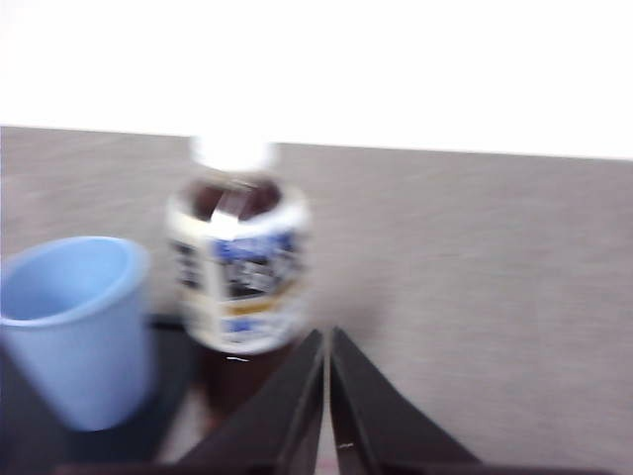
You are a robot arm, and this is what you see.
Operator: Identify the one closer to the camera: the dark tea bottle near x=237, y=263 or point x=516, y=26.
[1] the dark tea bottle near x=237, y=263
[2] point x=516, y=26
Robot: [1]
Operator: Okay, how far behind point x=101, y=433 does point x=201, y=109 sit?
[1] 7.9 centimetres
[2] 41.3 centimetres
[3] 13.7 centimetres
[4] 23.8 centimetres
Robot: [2]
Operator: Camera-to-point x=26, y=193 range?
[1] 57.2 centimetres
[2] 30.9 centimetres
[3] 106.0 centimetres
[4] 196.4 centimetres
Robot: [1]
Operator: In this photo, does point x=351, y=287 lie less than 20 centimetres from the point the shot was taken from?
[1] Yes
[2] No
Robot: [2]
